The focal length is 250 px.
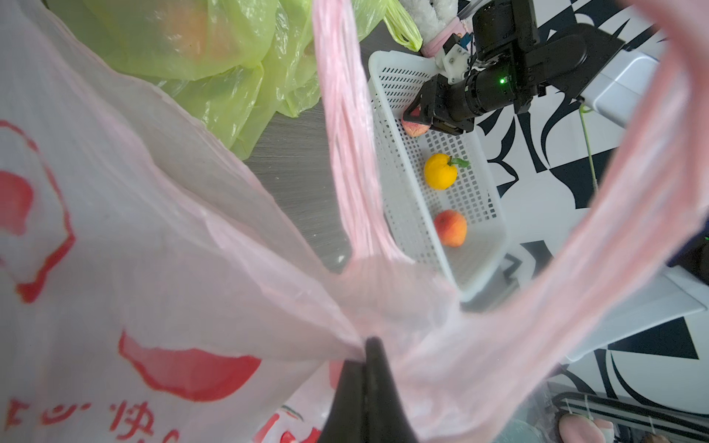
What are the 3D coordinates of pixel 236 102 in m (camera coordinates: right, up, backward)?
(-0.110, 0.092, -0.219)

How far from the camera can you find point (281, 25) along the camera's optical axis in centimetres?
19.7

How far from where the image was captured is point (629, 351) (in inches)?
22.31

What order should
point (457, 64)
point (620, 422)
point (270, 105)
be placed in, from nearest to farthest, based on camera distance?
point (270, 105) < point (457, 64) < point (620, 422)

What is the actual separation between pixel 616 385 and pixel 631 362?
0.070 metres

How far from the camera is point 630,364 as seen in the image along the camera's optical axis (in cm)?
56.8

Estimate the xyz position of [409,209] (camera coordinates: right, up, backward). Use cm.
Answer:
(6.8, 0.4, -34.6)

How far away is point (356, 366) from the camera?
7.5 cm

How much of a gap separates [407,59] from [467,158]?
22.7 cm

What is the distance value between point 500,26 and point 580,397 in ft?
2.703

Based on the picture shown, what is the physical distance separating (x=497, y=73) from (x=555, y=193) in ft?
1.550

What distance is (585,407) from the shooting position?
24.11 inches

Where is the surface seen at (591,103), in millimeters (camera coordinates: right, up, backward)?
(244, 108, -262)

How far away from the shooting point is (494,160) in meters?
0.731

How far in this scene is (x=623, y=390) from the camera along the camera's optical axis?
58.1 cm

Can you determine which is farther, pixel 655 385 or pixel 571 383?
pixel 571 383

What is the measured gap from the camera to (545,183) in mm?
646

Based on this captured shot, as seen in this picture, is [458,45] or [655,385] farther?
[655,385]

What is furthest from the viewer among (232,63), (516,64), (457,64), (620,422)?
(620,422)

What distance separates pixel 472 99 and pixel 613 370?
713 mm

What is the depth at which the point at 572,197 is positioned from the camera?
0.607 m

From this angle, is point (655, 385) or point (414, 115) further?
point (655, 385)

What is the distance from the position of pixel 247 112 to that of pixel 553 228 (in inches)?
29.28
